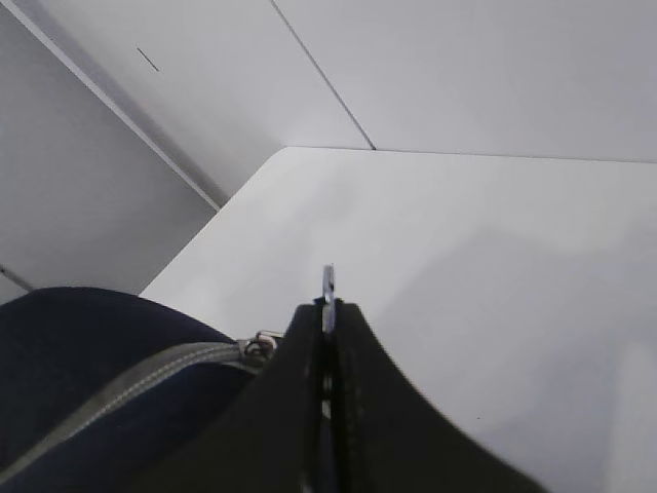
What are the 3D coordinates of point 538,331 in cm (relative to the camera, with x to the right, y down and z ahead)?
(11.8, 5.9, 28.8)

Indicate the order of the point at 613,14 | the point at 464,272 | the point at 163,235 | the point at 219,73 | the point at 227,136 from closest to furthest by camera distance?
the point at 613,14, the point at 464,272, the point at 219,73, the point at 227,136, the point at 163,235

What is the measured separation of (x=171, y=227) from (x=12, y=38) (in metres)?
0.459

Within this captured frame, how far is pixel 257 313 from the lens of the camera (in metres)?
0.470

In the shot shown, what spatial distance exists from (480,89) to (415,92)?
68mm

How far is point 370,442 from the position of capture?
0.066 m

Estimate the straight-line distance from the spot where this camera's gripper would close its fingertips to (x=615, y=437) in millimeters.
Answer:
182

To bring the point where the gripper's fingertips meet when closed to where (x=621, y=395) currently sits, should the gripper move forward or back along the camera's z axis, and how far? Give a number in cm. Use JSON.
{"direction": "forward", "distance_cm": 11.8}

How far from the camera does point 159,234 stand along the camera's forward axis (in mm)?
1117

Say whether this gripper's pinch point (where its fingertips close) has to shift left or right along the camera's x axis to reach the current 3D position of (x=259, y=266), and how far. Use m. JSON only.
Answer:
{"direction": "left", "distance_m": 0.074}

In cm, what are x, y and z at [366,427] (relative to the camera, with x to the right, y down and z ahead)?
(0.5, 2.7, 7.0)

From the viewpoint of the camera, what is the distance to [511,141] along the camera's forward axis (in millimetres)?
390

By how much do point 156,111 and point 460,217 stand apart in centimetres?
70.9

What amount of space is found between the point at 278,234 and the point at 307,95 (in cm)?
15.5

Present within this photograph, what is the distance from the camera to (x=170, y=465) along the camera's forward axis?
2.39 inches

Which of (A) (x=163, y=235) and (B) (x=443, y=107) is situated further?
(A) (x=163, y=235)

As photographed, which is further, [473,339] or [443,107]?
[443,107]

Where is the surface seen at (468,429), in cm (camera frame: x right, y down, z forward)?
(7.4, 10.8, 27.2)

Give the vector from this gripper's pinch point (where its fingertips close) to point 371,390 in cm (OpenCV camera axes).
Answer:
(0.8, 0.0, -4.1)

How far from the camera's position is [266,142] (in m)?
0.729

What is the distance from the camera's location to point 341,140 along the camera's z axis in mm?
578

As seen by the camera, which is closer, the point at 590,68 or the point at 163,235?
the point at 590,68

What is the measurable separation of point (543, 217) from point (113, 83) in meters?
0.867

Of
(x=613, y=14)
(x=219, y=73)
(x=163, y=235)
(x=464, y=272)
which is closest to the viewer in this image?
(x=613, y=14)

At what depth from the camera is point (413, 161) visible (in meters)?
0.489

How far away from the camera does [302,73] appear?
51.7 centimetres

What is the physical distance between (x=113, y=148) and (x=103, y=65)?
0.538 feet
